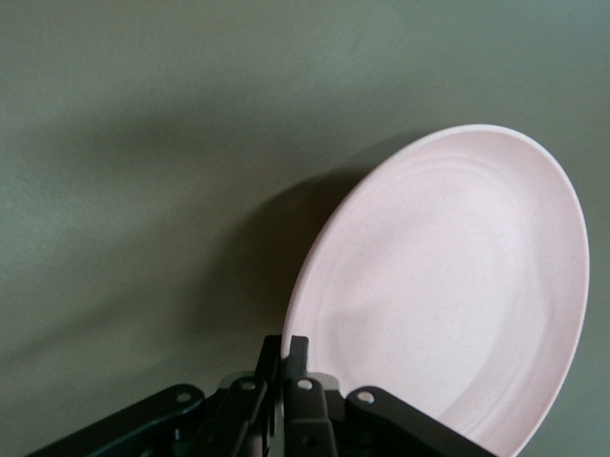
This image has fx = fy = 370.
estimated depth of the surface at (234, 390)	12 cm
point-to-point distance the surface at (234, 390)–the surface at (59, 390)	10 cm
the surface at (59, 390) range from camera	16 cm
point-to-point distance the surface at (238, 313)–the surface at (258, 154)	8 cm
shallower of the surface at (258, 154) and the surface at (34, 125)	the surface at (34, 125)
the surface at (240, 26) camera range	17 cm
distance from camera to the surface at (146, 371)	18 cm
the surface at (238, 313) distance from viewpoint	19 cm
